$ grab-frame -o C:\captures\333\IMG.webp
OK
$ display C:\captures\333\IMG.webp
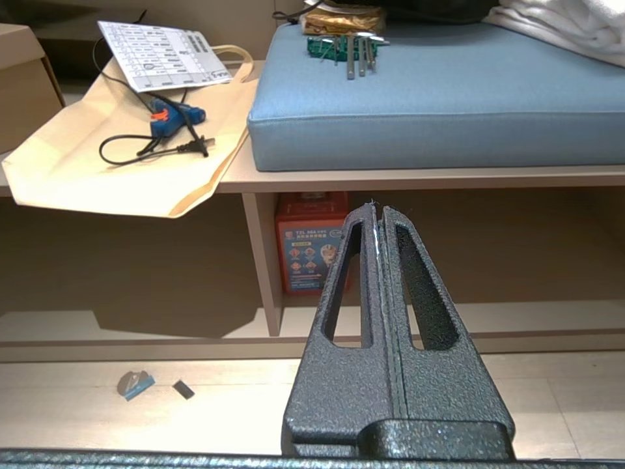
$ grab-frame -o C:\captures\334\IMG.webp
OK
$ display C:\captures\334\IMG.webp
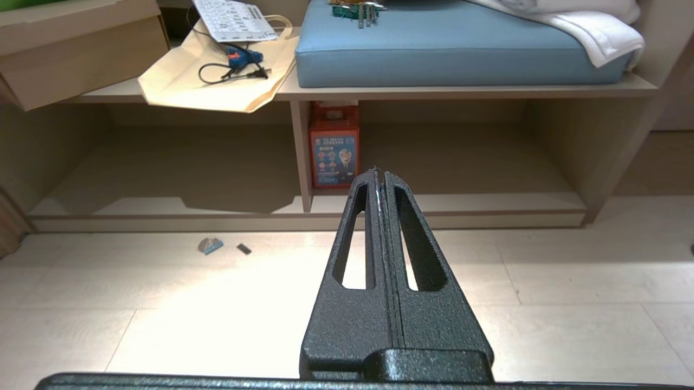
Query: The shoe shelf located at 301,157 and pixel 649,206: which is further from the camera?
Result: pixel 649,206
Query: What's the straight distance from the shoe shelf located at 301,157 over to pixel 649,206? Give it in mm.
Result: 1095 mm
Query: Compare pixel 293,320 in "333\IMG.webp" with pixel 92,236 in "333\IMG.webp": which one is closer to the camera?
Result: pixel 293,320 in "333\IMG.webp"
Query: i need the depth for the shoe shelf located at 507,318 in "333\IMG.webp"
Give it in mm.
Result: 812 mm
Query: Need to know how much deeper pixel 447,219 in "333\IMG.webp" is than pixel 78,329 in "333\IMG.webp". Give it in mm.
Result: 197 mm
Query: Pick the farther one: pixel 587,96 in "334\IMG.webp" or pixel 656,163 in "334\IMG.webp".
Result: pixel 656,163 in "334\IMG.webp"
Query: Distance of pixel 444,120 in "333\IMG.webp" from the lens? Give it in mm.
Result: 547 mm
